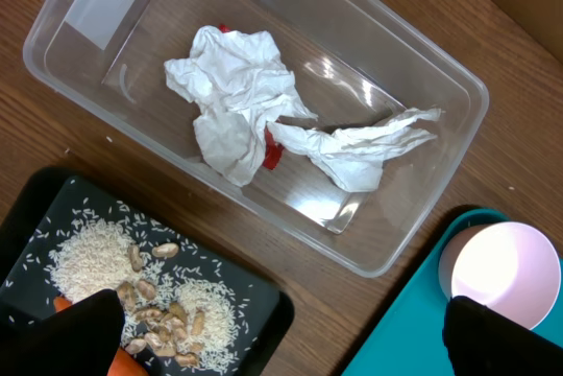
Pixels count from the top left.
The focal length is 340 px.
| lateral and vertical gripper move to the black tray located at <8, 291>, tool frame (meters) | left by 0.271, then down by 0.163 |
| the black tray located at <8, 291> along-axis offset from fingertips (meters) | 0.179 |
